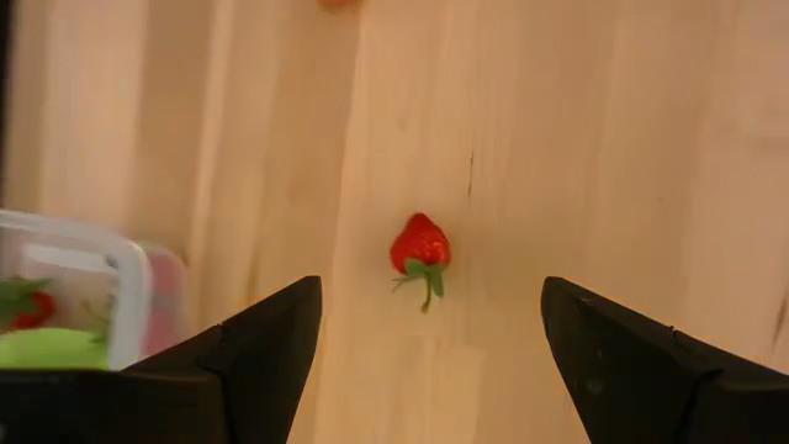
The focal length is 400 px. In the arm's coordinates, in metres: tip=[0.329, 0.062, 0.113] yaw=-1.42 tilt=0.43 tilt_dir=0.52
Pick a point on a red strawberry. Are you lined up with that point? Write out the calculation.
Red strawberry: at (419, 247)
Spot straight below the gripper: (451, 269)
Gap right in the image ≈ -0.016 m
Gap up in the image ≈ 0.013 m
Image right, in the arm's axes = (cos(yaw), sin(yaw)) = (cos(-1.42), sin(-1.42)) = (0.150, -0.989)
Image up, in the arm's axes = (-sin(yaw), cos(yaw)) = (0.989, 0.150)
Move = gap right × image right + gap up × image up = -0.016 × (0.150, -0.989) + 0.013 × (0.989, 0.150) = (0.010, 0.018) m
Goal = tip + move = (0.329, 0.062) + (0.010, 0.018) = (0.339, 0.080) m
Length of the move = √(0.010² + 0.018²) = 0.021 m
Lined up (within 0.02 m)? 0.021 ≥ 0.02, so no
